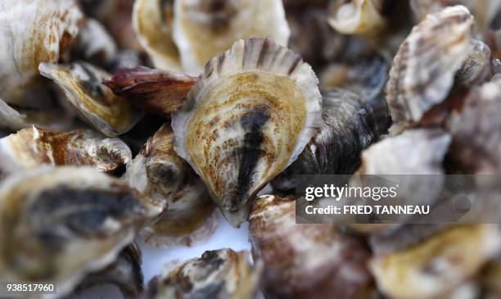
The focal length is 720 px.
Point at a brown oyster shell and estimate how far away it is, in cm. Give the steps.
Pixel: (247, 120)
Endpoints: (213, 197), (282, 47)
Size in the image = sqrt((282 - 213)**2 + (197 - 47)**2) = 165 px
Actual size ~ 3.1 cm
Distance from the camera = focal length * actual size / size in the image = 720 * 3.1 / 165 = 13.5 cm
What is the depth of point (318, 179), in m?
0.137
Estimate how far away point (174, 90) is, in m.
0.139
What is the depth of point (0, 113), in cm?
14.2
